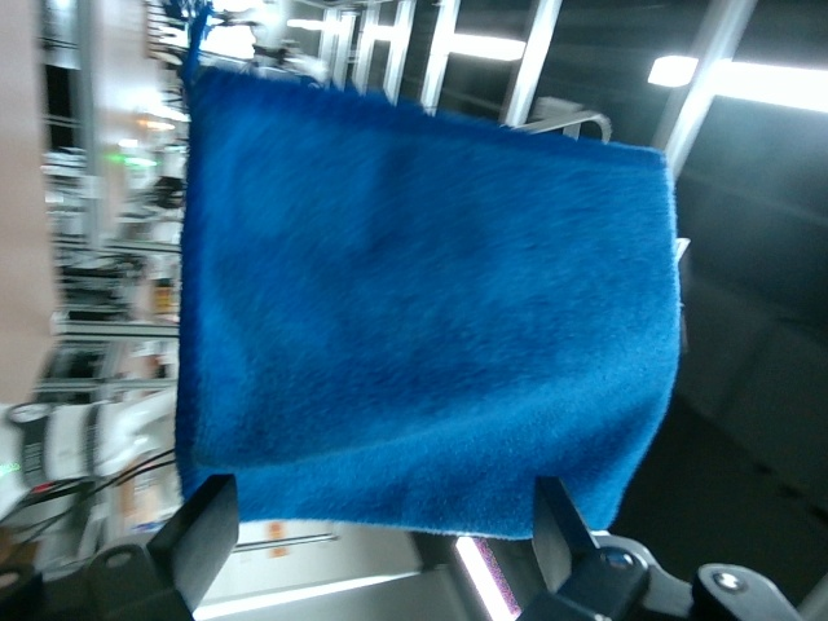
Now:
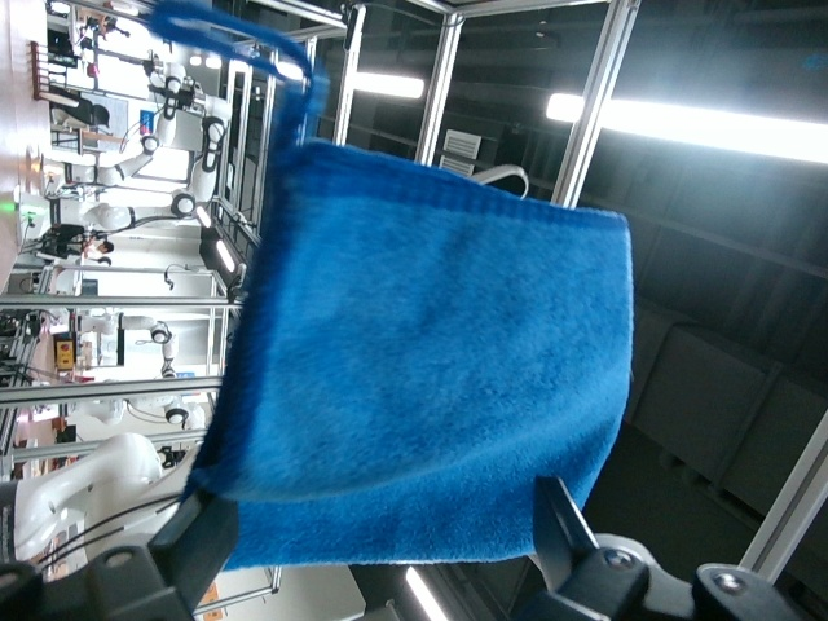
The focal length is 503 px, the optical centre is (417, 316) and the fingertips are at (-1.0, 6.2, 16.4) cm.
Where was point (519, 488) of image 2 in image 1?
[545, 465]
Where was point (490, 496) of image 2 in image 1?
[510, 472]
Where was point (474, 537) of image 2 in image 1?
[490, 513]
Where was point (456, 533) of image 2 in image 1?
[469, 507]
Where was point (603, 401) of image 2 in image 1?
[638, 370]
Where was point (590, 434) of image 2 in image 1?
[631, 410]
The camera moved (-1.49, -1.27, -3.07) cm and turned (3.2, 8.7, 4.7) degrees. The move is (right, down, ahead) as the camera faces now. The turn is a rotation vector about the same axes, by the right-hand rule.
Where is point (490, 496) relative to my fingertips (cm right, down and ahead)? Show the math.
In image 1: (510, 472)
Lens distortion: small
With the camera's turn undone = (510, 472) rotated by (-3.2, -8.7, -4.7) degrees = (447, 495)
Disparity in x = 447 − 490 = -43 px
Pixels from centre = 447 − 417 = 30 px
Depth = (focal length × move right − pixels from centre × move ahead) ÷ disparity = (503 × (-1.49) − 30 × (-3.07)) ÷ (-43) = (-749.47 − (-92.1)) ÷ (-43) = -657.37 ÷ (-43) = 15.3 cm
Right of the camera = (x − centre x) × depth ÷ focal length = (490 − 417) × 15.3 ÷ 503 = 2.2 cm
Down from the camera = (y − centre y) × depth ÷ focal length = (496 − 316) × 15.3 ÷ 503 = 5.5 cm
From the fingertips = (right, down, depth) − fingertips = (2.2, 5.5, 15.3) − (-1.0, 6.2, 16.4) = (3.2, -0.7, -1.1) cm
If I closed now, would that point be between the fingertips? maybe
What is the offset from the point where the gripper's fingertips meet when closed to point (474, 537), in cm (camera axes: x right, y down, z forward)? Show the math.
In image 1: (490, 513)
Lens distortion: small
With the camera's turn undone = (490, 513) rotated by (-3.2, -8.7, -4.7) degrees = (431, 540)
Disparity in x = 431 − 474 = -43 px
Pixels from centre = 431 − 417 = 14 px
Depth = (focal length × move right − pixels from centre × move ahead) ÷ disparity = (503 × (-1.49) − 14 × (-3.07)) ÷ (-43) = (-749.47 − (-42.98)) ÷ (-43) = -706.49 ÷ (-43) = 16.4 cm
Right of the camera = (x − centre x) × depth ÷ focal length = (474 − 417) × 16.4 ÷ 503 = 1.9 cm
Down from the camera = (y − centre y) × depth ÷ focal length = (537 − 316) × 16.4 ÷ 503 = 7.2 cm
From the fingertips = (right, down, depth) − fingertips = (1.9, 7.2, 16.4) − (-1.0, 6.2, 16.4) = (2.9, 1.0, 0.0) cm
If I closed now, would that point be between the fingertips? maybe
